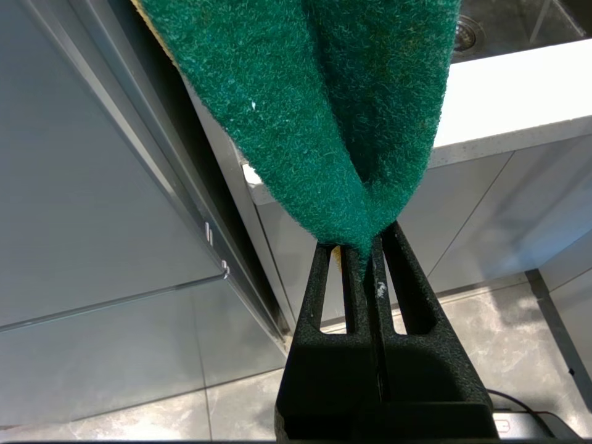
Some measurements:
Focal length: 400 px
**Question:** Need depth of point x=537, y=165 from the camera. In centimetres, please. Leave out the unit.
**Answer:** 50.7

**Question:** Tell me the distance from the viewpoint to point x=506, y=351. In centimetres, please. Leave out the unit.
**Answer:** 104.9

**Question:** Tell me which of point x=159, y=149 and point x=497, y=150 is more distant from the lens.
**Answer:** point x=497, y=150

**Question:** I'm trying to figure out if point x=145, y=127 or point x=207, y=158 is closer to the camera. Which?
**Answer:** point x=145, y=127

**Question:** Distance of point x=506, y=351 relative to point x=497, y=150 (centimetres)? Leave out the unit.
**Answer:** 83.0

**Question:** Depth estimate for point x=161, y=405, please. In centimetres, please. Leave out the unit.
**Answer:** 107.3

